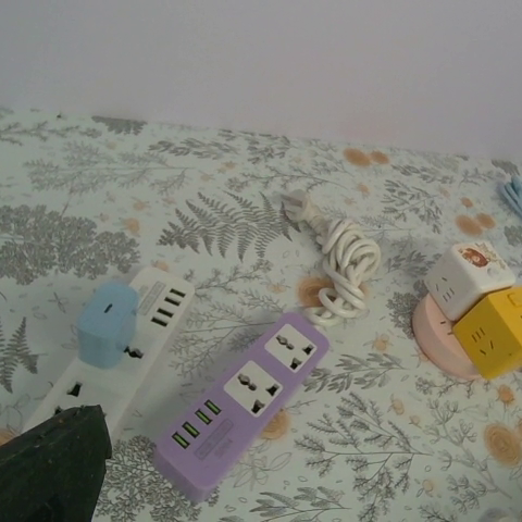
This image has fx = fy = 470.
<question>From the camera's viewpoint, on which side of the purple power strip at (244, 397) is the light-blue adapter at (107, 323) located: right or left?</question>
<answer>left</answer>
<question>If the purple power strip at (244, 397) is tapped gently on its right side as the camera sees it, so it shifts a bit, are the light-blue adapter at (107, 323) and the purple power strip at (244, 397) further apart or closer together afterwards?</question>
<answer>closer together</answer>
